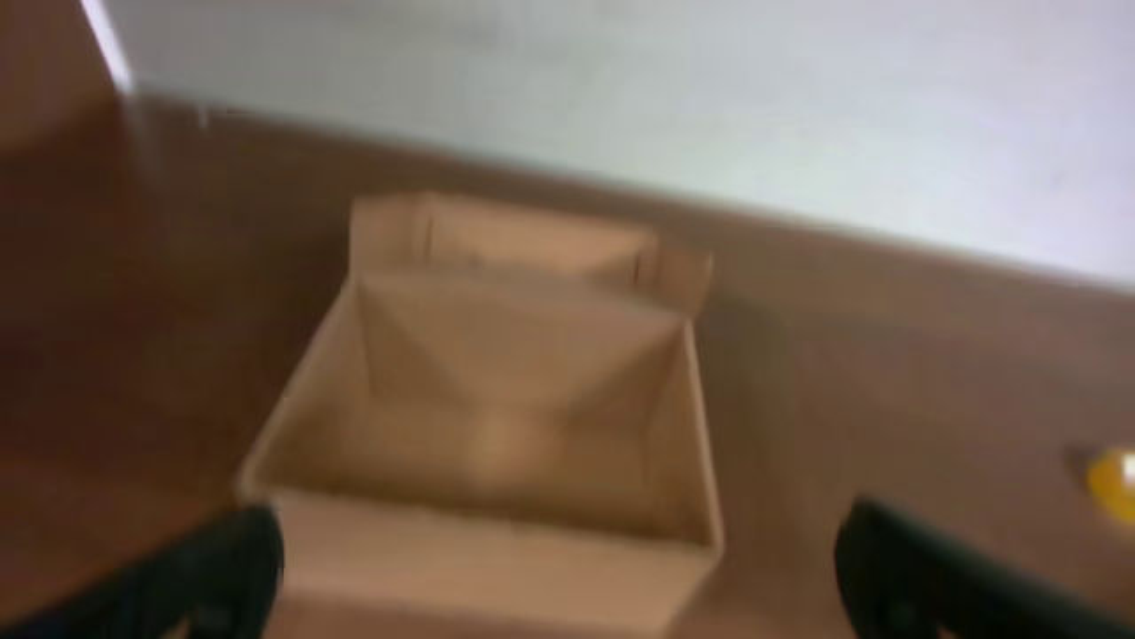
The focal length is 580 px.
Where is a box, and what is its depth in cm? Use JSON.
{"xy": [479, 464], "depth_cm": 36.0}
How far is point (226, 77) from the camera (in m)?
0.614
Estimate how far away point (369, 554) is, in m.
0.264
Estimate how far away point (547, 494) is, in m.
0.351
